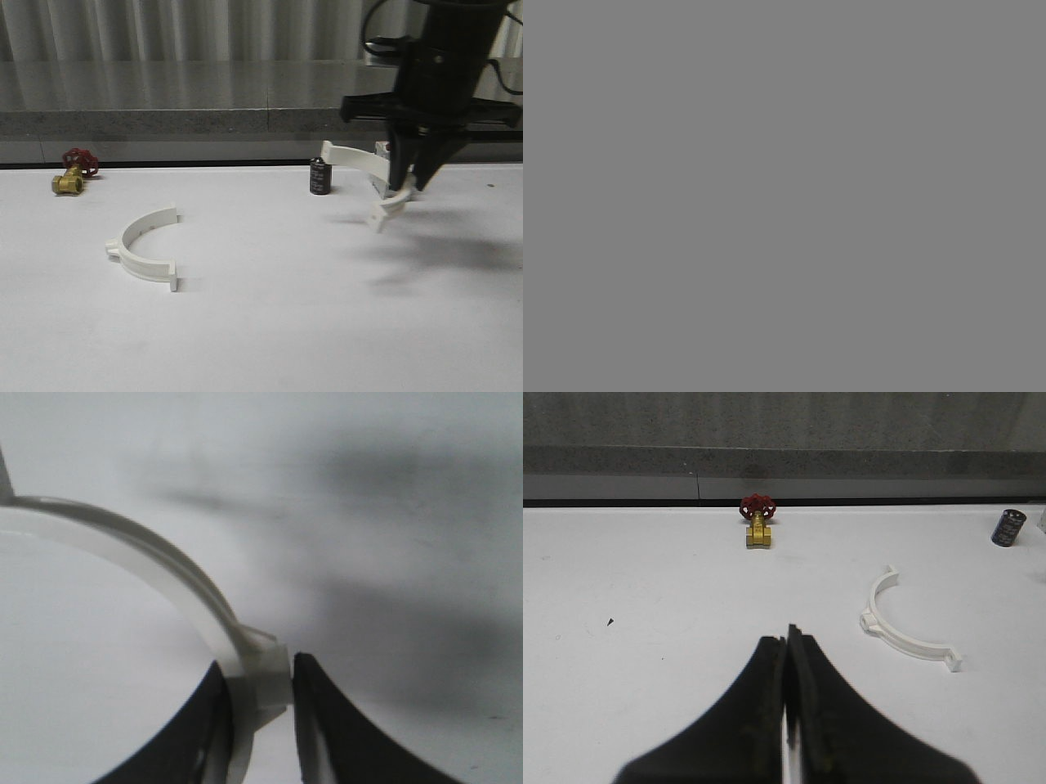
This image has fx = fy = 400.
Query: What distance is the resting clamp at x=891, y=632 from the camera at, in cm? Tell me briefly.
Result: It's 42.3 cm away.
Query: Identify the one closer to the camera: the point at x=954, y=576 or the point at x=748, y=642. Tell me briefly.
Result: The point at x=748, y=642 is in front.
Query: Work out how far the point at x=894, y=461 is from the camera's viewpoint. I need it in cm. Tell me briefly.
Result: Maybe 58.6 cm.
Query: Please compute the straight-line distance between the resting clamp at x=891, y=632 and the point at x=894, y=461. I need it in cm. Tell me briefly.
Result: Around 28.2 cm, point to point.
Query: For the point at x=890, y=519 and the point at x=976, y=760, which is farther from the camera? Tell me briefly.
Result: The point at x=890, y=519 sits farther back.
Query: The point at x=545, y=463: less than 40 cm from camera?
Result: No.
Query: In this photo, does the point at x=678, y=483 lie less than 100 cm from the point the shot was taken from?
Result: Yes.
Query: how far apart the point at x=890, y=519 and the point at x=748, y=642
I need it in cm. Tell me briefly.
Result: Close to 31.5 cm.
